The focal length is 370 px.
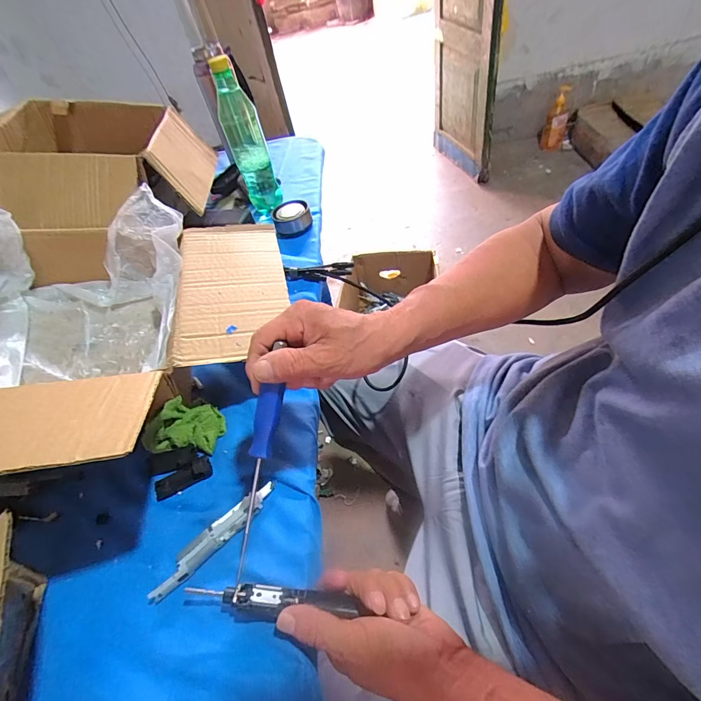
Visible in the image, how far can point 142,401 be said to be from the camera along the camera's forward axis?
0.305 meters

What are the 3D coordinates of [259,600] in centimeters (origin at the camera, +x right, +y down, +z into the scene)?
(-7.0, 19.3, 28.5)

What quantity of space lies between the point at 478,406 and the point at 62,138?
82.0 cm

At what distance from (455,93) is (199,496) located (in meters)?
1.879

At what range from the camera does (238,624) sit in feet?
0.965

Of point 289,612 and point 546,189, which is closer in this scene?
point 289,612

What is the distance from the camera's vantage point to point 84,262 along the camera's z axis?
50.0cm

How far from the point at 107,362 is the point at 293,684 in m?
0.385

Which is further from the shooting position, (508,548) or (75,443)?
(508,548)

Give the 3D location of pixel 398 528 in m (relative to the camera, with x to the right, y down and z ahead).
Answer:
(0.116, 0.429, 0.893)

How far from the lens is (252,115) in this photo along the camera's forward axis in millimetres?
599

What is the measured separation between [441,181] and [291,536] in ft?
5.962

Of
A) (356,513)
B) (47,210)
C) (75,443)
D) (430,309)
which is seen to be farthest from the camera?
(356,513)

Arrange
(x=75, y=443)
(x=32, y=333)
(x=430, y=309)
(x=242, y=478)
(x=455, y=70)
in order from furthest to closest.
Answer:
(x=455, y=70), (x=32, y=333), (x=242, y=478), (x=430, y=309), (x=75, y=443)

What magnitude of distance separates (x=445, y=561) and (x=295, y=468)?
0.185 meters

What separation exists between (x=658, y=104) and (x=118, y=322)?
7.788 ft

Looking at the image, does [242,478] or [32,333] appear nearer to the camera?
[242,478]

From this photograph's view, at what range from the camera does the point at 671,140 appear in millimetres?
220

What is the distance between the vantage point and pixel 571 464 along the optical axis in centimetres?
30.5

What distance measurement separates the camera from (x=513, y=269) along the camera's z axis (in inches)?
14.29

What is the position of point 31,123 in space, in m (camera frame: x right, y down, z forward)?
(-0.522, -0.371, 0.610)

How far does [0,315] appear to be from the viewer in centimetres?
46.3

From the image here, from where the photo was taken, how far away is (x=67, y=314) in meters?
0.482
